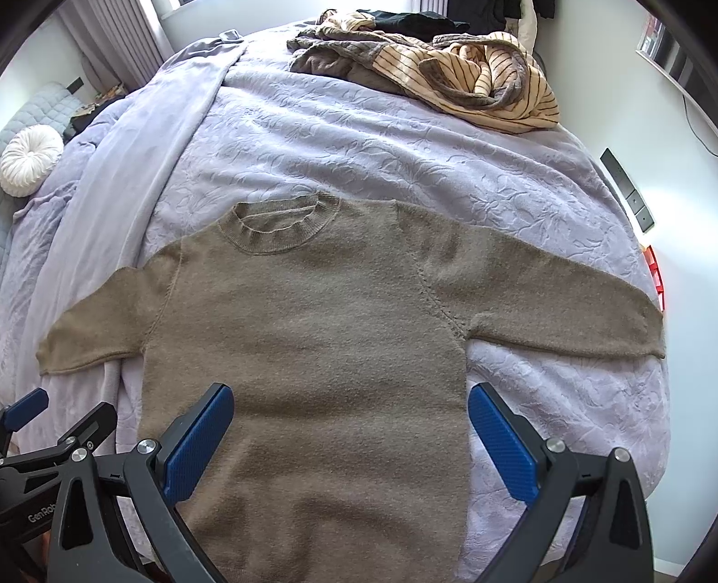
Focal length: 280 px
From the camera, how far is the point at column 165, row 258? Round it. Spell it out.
thirty-six centimetres

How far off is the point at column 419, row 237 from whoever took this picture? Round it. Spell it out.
thirty-five centimetres

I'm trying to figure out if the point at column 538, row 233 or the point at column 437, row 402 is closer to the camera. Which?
the point at column 437, row 402

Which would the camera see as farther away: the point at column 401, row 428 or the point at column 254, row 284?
the point at column 254, row 284

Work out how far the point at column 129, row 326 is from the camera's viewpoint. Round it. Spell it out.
thirty-two centimetres

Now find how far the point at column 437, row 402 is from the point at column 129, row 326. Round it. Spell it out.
forty-three centimetres

